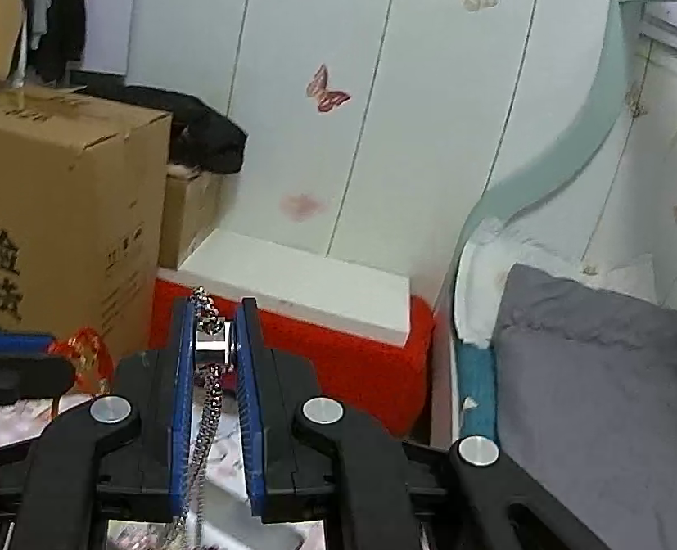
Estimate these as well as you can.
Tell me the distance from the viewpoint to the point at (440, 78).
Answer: 1.29 meters.
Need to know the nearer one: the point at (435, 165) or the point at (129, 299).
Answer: The point at (129, 299).
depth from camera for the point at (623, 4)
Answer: 1.09 meters.
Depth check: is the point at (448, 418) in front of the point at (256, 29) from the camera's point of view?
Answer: Yes.
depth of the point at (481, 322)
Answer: 1.28 meters.
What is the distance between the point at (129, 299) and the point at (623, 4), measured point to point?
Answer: 1.49 meters.
